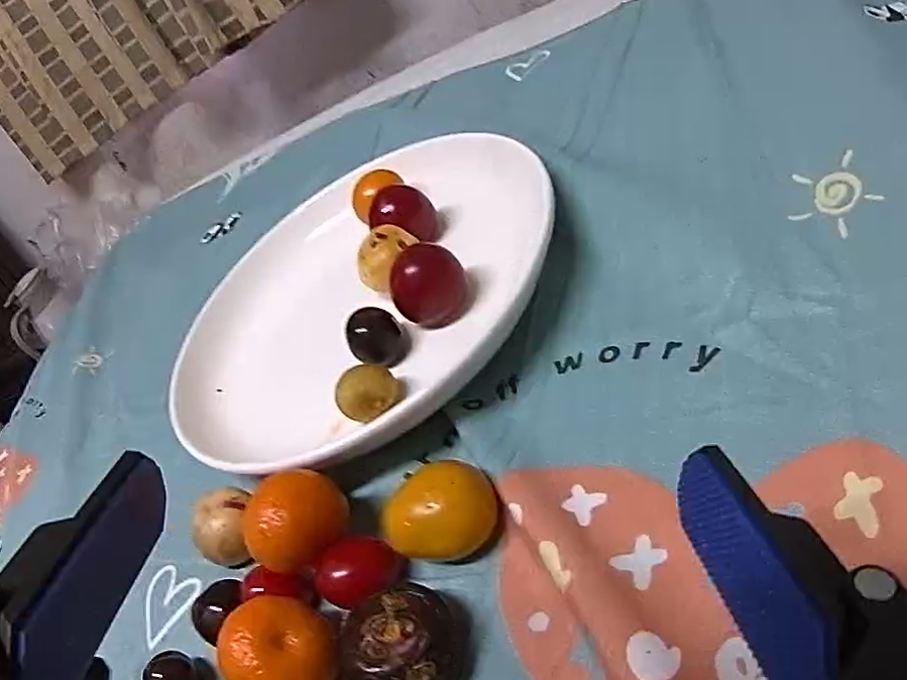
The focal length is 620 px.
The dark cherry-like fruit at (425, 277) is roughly 3.8 centimetres across.
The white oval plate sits 38.4 centimetres from the camera.
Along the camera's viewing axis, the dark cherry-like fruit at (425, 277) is 30.0 centimetres out.
